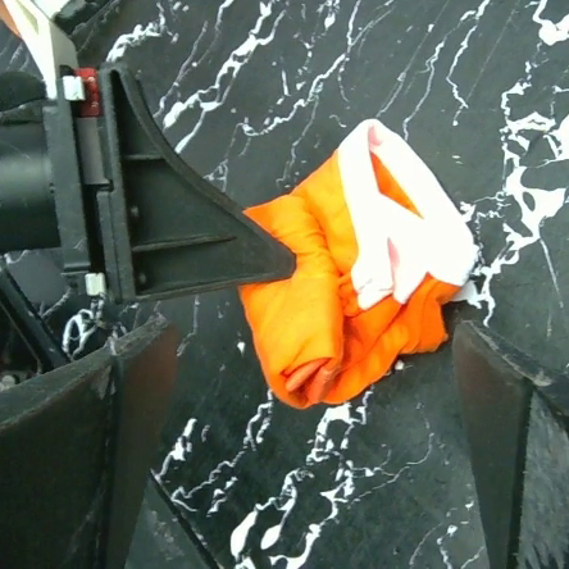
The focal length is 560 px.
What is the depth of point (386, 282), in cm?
24.0
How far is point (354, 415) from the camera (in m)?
0.268
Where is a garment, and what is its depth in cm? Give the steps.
Position in the image: (369, 222)
Edges: (255, 346), (448, 197)
Span in pixels = sqrt((448 - 255)^2 + (346 - 197)^2) = 244 px
Real span: about 11.5 cm
Distance = focal length * real span / span in pixels = 560 * 11.5 / 244 = 26.4 cm
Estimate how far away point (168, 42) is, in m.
0.408
